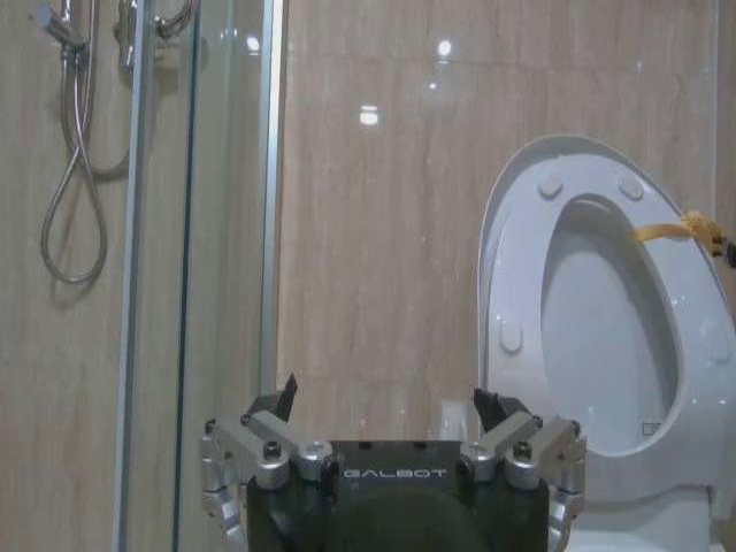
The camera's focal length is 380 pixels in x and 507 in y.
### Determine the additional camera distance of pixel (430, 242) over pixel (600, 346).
10.5 inches

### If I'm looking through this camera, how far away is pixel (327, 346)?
33.5 inches

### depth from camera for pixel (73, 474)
33.8 inches

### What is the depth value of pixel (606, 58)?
36.7 inches

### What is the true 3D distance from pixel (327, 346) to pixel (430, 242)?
12.0 inches

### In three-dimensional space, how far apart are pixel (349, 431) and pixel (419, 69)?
26.6 inches

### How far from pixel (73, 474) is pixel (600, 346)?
44.3 inches

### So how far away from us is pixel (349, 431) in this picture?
32.9 inches

